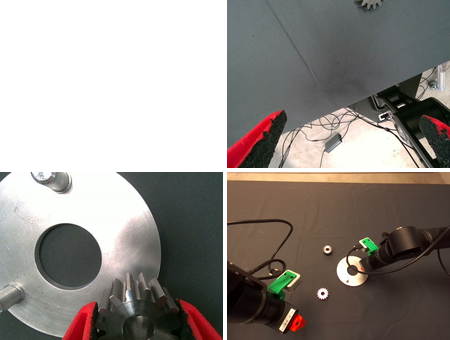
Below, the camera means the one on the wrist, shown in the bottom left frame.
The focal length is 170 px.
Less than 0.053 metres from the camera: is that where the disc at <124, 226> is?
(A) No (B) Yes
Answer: (A) No
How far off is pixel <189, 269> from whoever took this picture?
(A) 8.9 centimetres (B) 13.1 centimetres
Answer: (B) 13.1 centimetres
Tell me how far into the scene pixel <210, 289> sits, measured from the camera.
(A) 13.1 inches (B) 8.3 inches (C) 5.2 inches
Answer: (C) 5.2 inches
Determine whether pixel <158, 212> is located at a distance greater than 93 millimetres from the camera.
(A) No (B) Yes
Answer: (B) Yes
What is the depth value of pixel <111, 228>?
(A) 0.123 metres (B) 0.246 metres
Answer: (A) 0.123 metres
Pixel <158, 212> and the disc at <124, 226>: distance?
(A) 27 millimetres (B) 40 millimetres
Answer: (A) 27 millimetres
